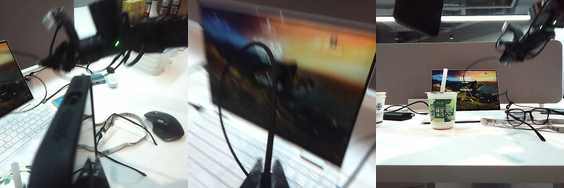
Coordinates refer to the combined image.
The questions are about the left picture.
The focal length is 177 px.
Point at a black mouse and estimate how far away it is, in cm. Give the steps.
Position in the image: (164, 125)
Edge pixels: (157, 111), (173, 141)
Apparent span = sqrt((173 - 157)**2 + (141 - 111)**2) = 34 px
Actual span ~ 9.7 cm
Depth = focal length * actual span / apparent span = 177 * 9.7 / 34 = 50.5 cm
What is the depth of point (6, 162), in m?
0.415
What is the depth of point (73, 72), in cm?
76.1
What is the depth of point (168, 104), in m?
0.639
